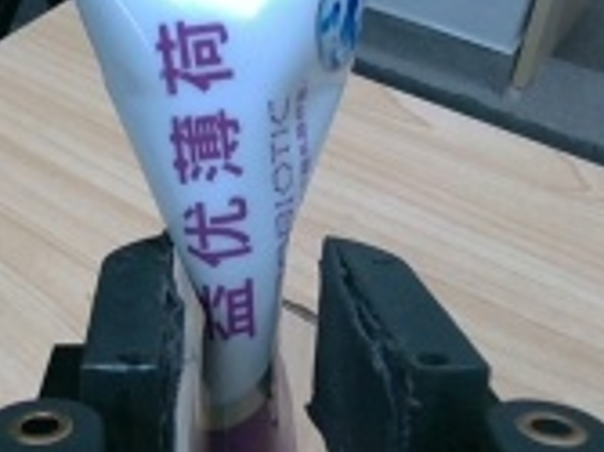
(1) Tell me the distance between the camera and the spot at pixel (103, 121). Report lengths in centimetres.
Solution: 36.3 cm
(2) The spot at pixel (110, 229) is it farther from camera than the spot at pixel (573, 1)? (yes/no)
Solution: No
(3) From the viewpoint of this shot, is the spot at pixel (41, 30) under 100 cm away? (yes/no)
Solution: Yes
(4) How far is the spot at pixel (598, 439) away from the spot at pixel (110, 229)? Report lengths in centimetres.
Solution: 26.4 cm
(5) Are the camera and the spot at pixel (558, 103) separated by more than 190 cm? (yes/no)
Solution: No
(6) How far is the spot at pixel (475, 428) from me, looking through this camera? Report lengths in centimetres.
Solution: 7.5 cm
